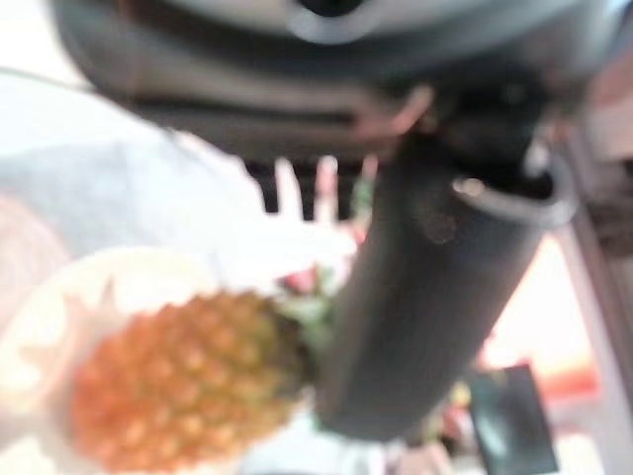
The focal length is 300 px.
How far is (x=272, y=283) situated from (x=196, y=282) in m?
0.189

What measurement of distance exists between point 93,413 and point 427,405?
0.135 m

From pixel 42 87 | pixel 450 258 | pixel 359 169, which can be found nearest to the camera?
pixel 450 258

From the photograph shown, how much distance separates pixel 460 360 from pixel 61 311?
0.152 m

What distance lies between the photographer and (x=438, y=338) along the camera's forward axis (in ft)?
0.202

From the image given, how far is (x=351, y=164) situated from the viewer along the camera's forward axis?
0.365 feet

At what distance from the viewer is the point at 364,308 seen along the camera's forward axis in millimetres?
66

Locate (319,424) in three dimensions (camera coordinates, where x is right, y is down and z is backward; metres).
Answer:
(-0.003, 0.054, -0.093)

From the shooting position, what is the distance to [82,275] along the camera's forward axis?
0.445ft

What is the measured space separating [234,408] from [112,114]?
210mm

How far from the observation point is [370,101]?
49 mm

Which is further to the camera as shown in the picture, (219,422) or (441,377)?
(219,422)

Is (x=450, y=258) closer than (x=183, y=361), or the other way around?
(x=450, y=258)

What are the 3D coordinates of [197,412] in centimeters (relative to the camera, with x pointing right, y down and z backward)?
(-5.6, 6.8, -12.6)

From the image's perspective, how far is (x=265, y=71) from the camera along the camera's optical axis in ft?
0.145

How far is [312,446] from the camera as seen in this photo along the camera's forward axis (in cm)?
38.3

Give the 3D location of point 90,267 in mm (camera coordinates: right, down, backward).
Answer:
(-112, 8, -140)

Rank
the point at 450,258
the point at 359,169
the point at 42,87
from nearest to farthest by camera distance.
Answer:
the point at 450,258 < the point at 359,169 < the point at 42,87

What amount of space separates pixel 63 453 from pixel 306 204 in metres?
0.139

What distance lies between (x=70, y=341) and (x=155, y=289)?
0.055 m

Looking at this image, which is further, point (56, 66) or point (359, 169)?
point (56, 66)

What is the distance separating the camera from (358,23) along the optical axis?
4.0 cm

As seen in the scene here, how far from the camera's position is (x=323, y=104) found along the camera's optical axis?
0.162 ft
